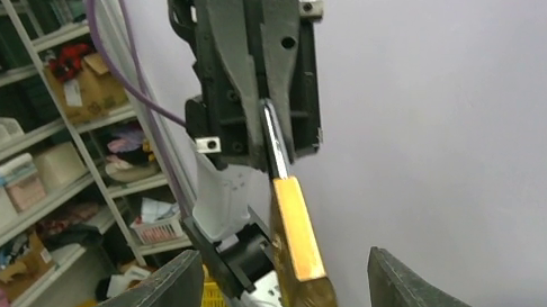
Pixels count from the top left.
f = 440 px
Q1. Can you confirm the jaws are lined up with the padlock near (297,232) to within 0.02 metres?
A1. yes

